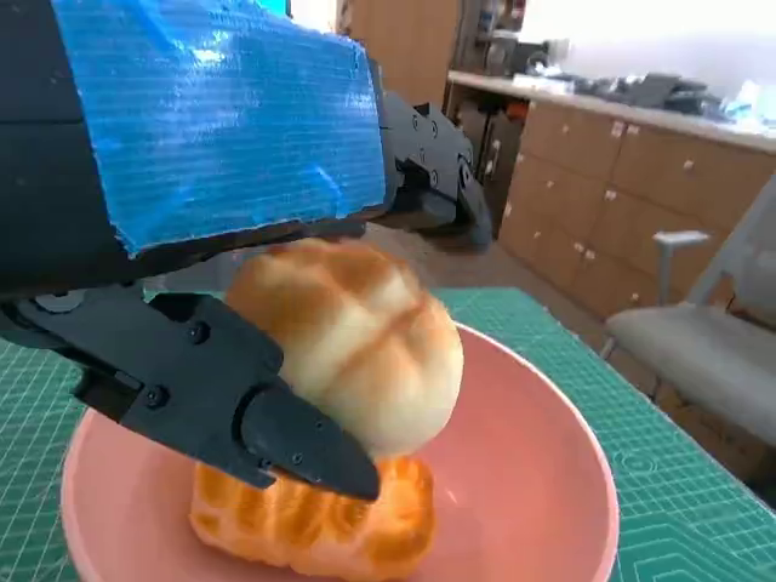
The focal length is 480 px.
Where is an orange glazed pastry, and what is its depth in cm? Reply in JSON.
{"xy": [309, 523], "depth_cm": 19.1}
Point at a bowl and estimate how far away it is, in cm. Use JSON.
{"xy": [534, 486], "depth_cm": 21.7}
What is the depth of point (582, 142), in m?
2.16
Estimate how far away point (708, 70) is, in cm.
192.0
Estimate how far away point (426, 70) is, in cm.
318.8
